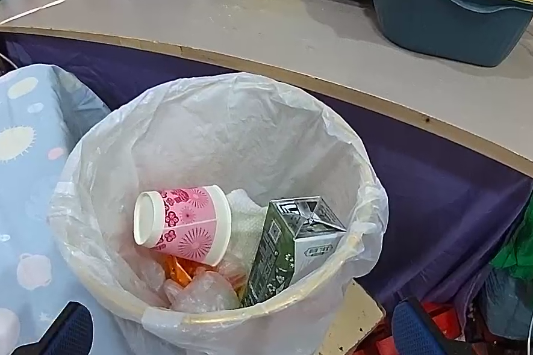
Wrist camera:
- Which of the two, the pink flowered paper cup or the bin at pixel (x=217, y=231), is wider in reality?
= bin
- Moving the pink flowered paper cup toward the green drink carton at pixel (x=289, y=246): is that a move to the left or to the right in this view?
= right
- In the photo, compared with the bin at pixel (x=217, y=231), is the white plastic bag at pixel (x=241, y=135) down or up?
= up
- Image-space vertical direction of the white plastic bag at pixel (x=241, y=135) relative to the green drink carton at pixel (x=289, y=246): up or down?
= up
